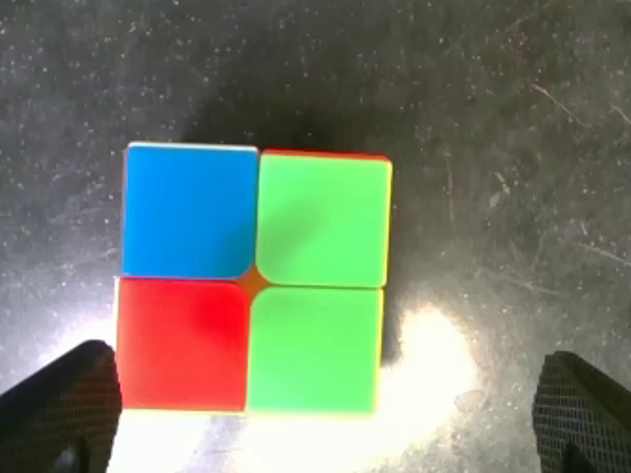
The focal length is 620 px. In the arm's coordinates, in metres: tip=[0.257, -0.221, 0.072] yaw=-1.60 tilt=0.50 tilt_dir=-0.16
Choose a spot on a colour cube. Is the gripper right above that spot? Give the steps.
Colour cube: pixel (256, 276)
Spot straight below the gripper: (321, 322)
Error right in the picture ≈ -0.013 m
Error up in the picture ≈ 0.009 m
Picture right, in the arm's axes = (cos(yaw), sin(yaw)) = (cos(-1.60), sin(-1.60)) = (-0.029, -1.000)
Picture up, in the arm's axes = (-sin(yaw), cos(yaw)) = (1.000, -0.029)
Move = error right · picture right + error up · picture up = -0.013 · (-0.029, -1.000) + 0.009 · (1.000, -0.029) = (0.009, 0.013) m
Target = tip + move = (0.257, -0.221) + (0.009, 0.013) = (0.266, -0.208) m
Distance to move = √(0.009² + 0.013²) = 0.016 m
Lined up (within 0.02 m)? 0.016 < 0.02, so yes
